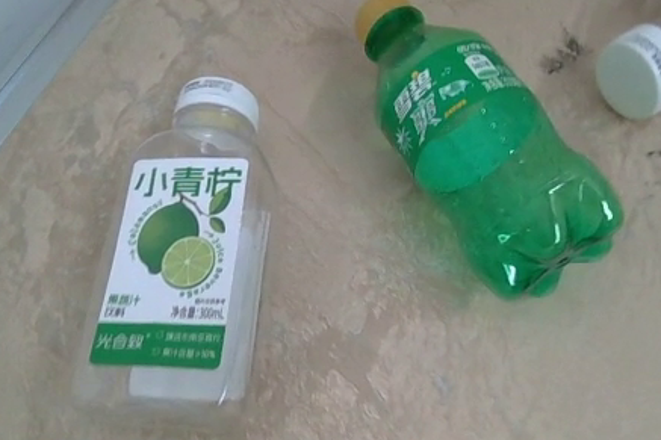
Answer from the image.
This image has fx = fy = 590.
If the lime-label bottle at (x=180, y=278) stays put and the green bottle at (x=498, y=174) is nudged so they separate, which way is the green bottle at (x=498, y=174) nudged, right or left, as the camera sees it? right
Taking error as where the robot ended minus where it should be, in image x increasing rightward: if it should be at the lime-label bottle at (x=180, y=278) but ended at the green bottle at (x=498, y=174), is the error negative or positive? positive
